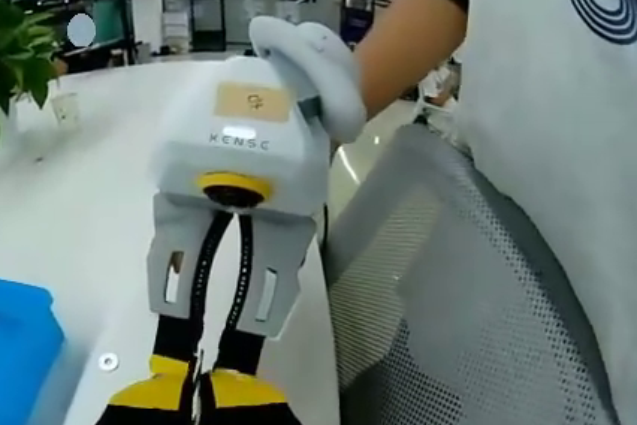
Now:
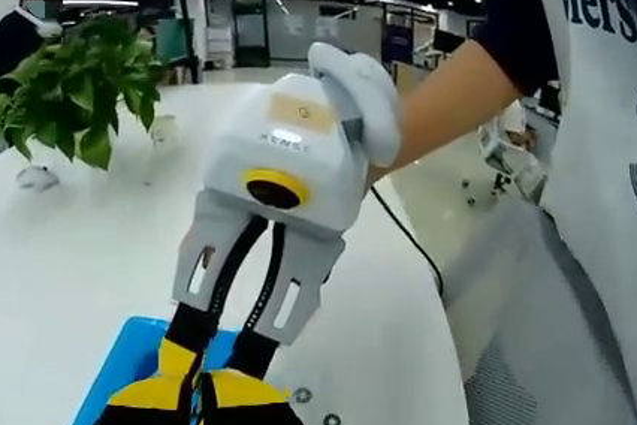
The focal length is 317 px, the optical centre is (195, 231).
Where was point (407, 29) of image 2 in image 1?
[367, 12]
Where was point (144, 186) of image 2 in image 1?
[36, 161]
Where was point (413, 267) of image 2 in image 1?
hidden
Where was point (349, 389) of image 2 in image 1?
hidden
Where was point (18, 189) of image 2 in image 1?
out of view
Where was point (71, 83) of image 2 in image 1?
out of view
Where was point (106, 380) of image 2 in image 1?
out of view
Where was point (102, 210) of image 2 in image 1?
out of view
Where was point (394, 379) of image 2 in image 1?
hidden
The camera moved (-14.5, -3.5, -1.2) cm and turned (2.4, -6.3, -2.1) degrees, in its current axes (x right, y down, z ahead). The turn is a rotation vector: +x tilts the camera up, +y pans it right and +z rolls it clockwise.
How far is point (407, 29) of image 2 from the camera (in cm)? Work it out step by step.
Match in image 1: (367, 12)
Lens distortion: too large to triangulate
Depth by eye: about 381.9 cm
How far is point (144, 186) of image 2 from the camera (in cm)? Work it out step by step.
Match in image 1: (36, 161)
Lens distortion: too large to triangulate
Depth by eye: about 61.0 cm
